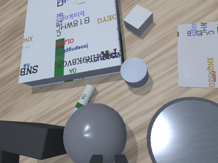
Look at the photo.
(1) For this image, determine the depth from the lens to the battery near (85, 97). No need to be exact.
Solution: About 21 centimeters.
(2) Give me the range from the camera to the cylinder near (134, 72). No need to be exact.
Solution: About 19 centimeters.
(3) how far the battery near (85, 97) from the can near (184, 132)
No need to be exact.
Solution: About 12 centimeters.
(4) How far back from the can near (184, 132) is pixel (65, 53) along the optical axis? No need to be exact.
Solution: About 8 centimeters.
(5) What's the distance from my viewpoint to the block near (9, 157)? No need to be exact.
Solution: About 21 centimeters.
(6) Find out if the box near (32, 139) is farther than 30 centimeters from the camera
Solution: Nope.
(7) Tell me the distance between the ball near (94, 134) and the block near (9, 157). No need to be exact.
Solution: About 15 centimeters.
